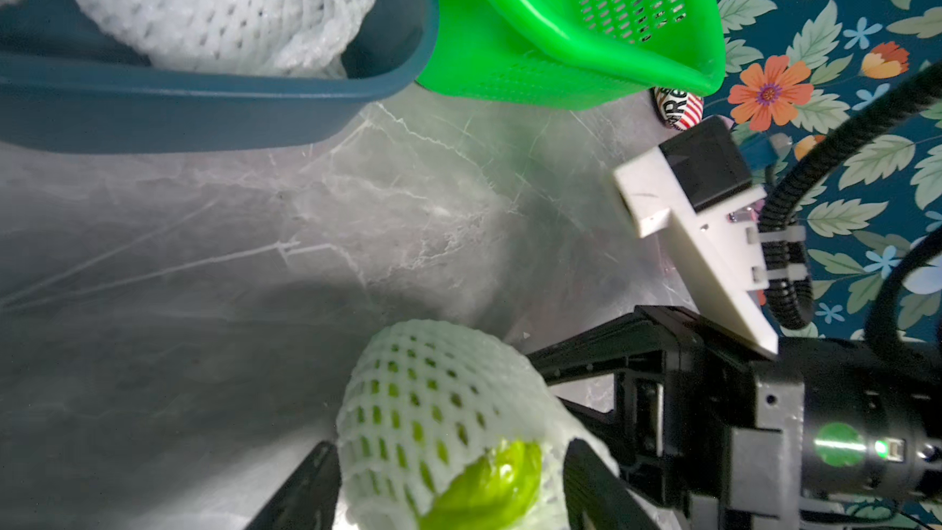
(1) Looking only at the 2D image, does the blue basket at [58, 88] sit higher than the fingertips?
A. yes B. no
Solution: A. yes
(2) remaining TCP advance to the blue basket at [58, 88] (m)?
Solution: 0.016 metres.
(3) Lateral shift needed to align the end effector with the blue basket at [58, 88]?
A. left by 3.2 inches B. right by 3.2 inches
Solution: A. left by 3.2 inches
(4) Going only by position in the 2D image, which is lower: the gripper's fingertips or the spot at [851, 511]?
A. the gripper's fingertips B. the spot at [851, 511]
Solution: B. the spot at [851, 511]
